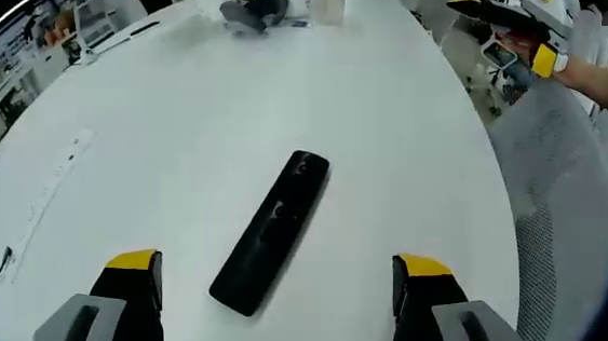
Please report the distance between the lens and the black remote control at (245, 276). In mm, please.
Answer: 139 millimetres
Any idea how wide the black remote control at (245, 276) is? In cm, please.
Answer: 3.6 centimetres
